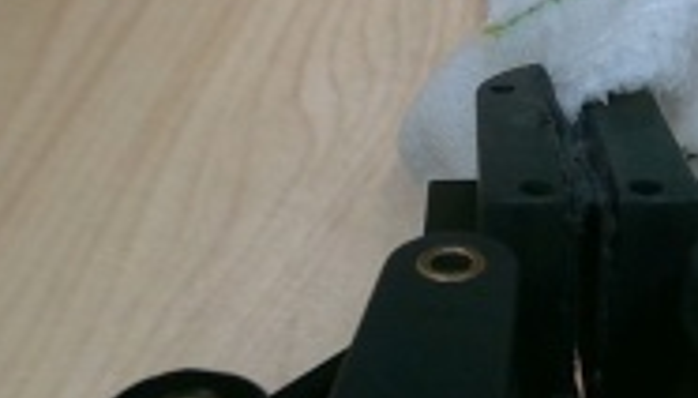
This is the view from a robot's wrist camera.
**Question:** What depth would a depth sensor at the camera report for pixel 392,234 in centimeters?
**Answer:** 15.1 centimetres.

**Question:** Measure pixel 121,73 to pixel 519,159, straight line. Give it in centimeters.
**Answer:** 12.0 centimetres.

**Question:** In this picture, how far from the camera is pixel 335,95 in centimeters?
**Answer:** 16.7 centimetres.

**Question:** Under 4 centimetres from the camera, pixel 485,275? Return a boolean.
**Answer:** False

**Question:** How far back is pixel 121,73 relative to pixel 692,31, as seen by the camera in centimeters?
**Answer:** 8.8 centimetres.

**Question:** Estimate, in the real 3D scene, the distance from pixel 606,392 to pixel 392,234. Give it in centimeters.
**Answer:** 7.1 centimetres.

